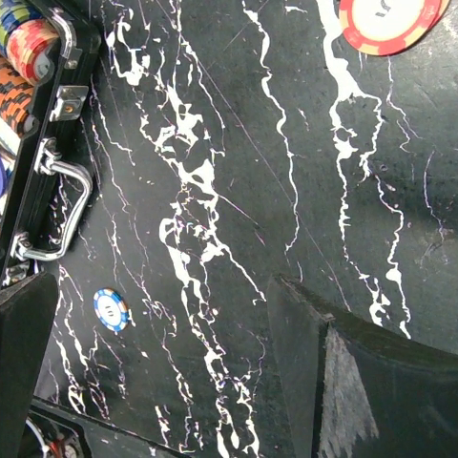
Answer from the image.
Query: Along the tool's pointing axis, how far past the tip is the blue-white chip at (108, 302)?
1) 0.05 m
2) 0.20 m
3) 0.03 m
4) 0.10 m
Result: 4) 0.10 m
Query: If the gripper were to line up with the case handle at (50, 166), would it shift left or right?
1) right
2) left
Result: 2) left
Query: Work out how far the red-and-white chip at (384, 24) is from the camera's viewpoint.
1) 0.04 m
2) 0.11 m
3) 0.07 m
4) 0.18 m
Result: 4) 0.18 m
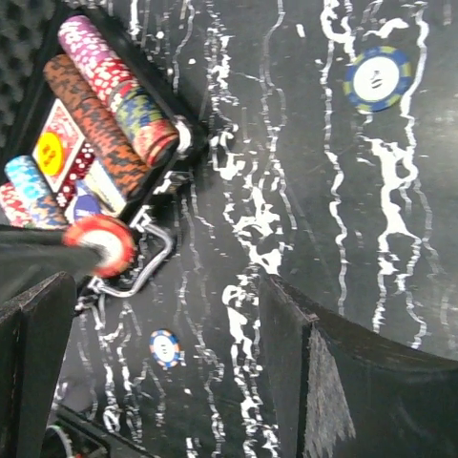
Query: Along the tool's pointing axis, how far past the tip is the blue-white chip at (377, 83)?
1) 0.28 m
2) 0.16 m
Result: 2) 0.16 m
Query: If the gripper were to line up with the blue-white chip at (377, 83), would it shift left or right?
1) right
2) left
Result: 1) right
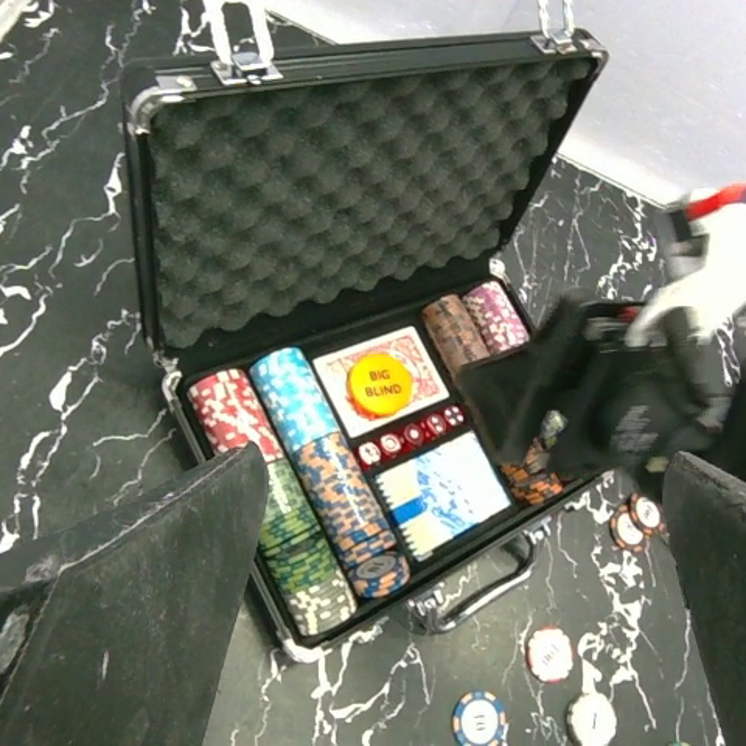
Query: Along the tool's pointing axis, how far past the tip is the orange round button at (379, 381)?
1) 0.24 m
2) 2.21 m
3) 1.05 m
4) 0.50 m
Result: 1) 0.24 m
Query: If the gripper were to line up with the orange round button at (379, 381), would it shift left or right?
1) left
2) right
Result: 1) left
